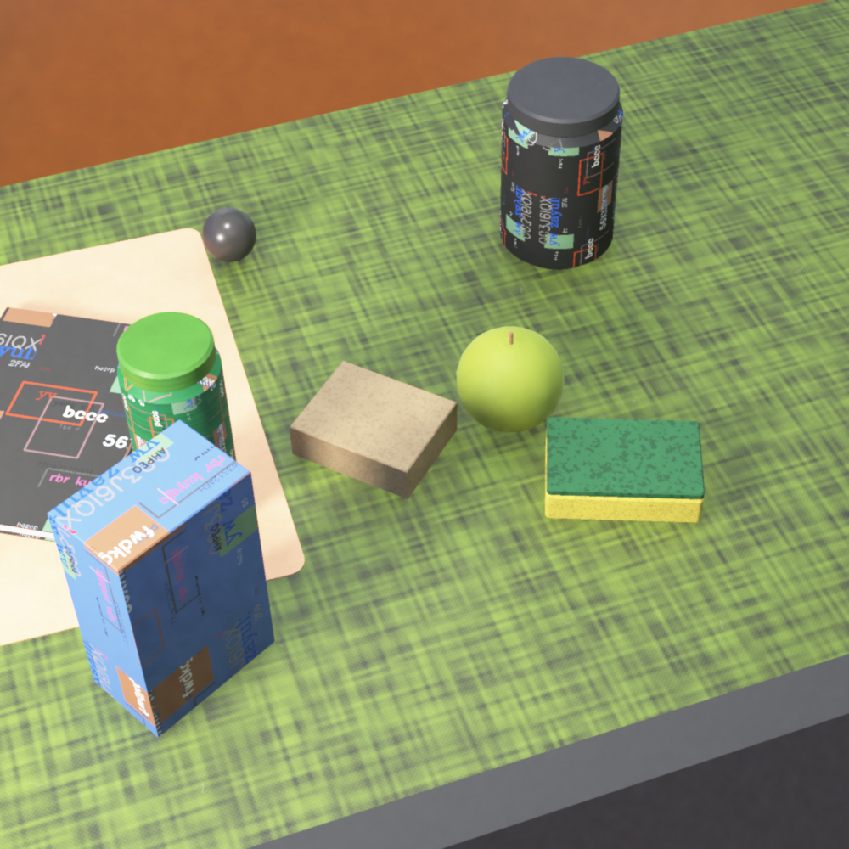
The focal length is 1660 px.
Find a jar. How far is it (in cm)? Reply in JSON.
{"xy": [559, 162], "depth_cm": 113.9}
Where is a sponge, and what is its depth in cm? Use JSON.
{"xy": [623, 469], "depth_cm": 104.2}
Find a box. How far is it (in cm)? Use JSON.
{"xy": [374, 429], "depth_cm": 107.3}
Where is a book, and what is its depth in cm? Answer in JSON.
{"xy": [55, 413], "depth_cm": 111.1}
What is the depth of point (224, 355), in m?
1.161
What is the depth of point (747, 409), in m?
1.117
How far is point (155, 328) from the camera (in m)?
0.964
